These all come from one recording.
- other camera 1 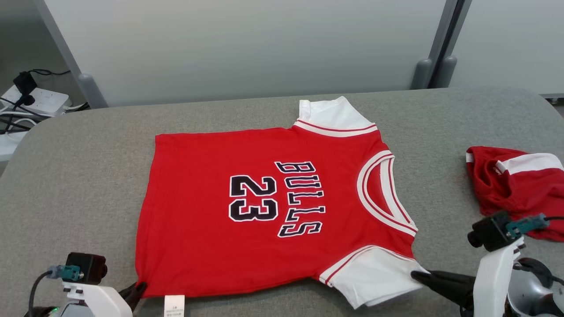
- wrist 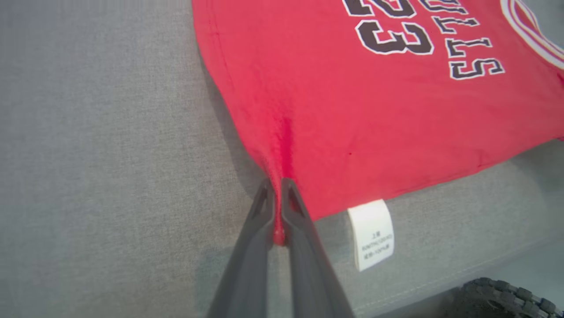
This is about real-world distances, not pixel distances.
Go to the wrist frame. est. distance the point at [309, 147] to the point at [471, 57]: 20.2 cm
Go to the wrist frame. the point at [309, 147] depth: 14.2 cm
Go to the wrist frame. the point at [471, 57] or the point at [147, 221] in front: The point at [147, 221]
